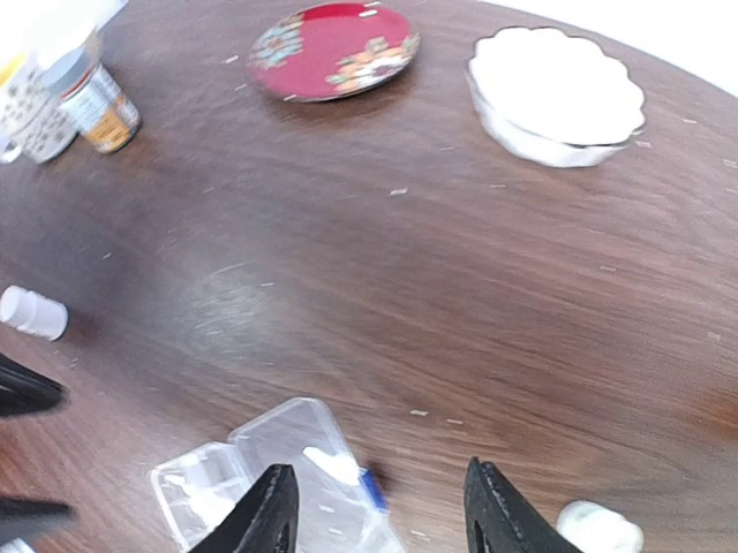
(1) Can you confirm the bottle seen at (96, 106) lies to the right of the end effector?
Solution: no
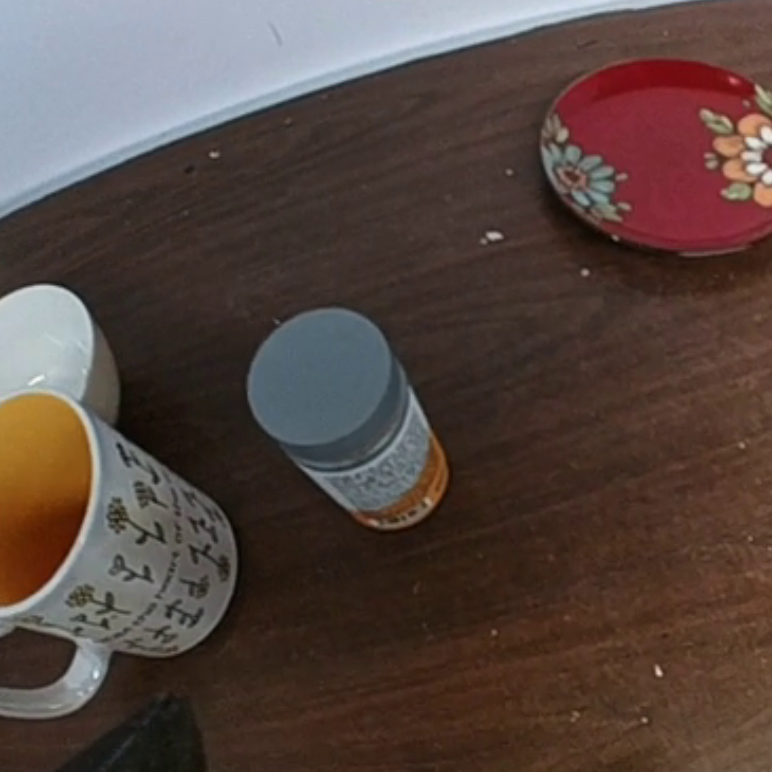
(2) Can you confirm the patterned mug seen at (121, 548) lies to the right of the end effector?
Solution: no
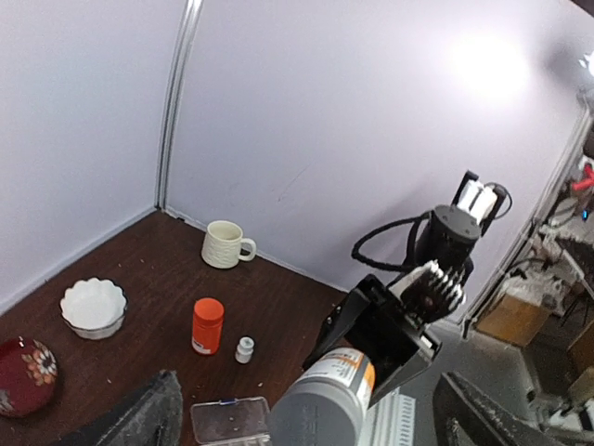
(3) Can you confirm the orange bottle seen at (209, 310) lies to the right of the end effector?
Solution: no
